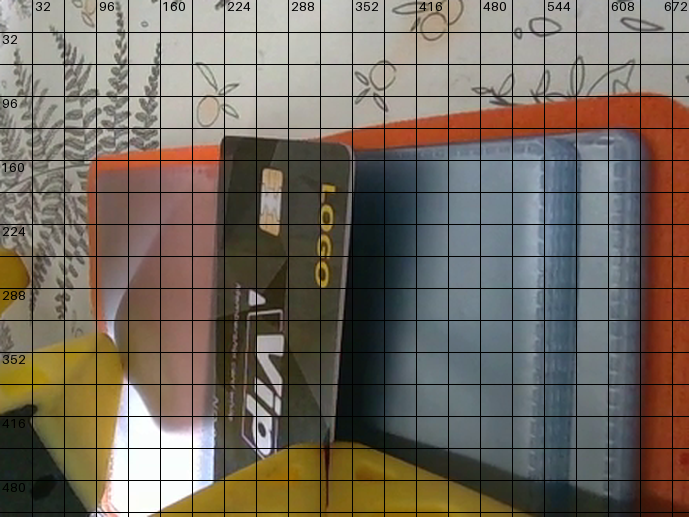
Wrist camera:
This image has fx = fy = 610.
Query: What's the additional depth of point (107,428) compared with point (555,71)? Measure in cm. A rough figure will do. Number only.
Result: 6
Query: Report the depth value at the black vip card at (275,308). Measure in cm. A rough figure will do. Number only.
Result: 10
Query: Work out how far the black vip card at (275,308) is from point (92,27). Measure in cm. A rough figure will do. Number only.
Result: 14
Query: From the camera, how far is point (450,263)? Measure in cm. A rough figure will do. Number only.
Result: 8
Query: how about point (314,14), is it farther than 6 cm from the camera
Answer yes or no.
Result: yes
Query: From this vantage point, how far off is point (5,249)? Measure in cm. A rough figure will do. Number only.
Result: 20
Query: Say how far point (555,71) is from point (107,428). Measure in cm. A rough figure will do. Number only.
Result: 13
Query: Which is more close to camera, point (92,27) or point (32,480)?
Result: point (32,480)
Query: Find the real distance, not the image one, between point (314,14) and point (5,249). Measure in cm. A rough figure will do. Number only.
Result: 14
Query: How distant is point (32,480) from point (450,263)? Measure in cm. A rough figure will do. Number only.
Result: 11
